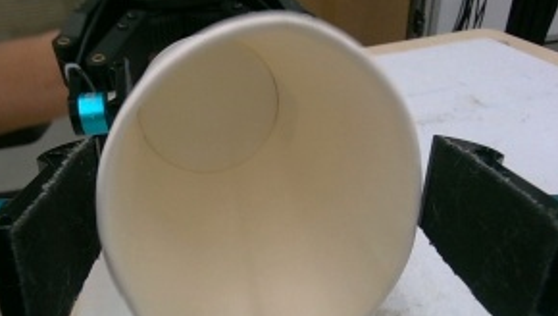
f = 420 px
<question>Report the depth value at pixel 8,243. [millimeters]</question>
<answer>Roughly 59 millimeters.</answer>
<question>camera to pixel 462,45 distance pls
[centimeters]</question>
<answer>Pixel 462,45 sits about 59.8 centimeters away.</answer>
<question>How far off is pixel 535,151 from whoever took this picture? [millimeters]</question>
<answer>367 millimeters or so.</answer>
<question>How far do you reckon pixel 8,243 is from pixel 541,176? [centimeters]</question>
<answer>The distance is about 36.5 centimeters.</answer>
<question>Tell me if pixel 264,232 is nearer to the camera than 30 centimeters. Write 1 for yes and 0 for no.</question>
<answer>1</answer>
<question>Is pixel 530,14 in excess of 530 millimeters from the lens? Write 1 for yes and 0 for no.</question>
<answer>1</answer>
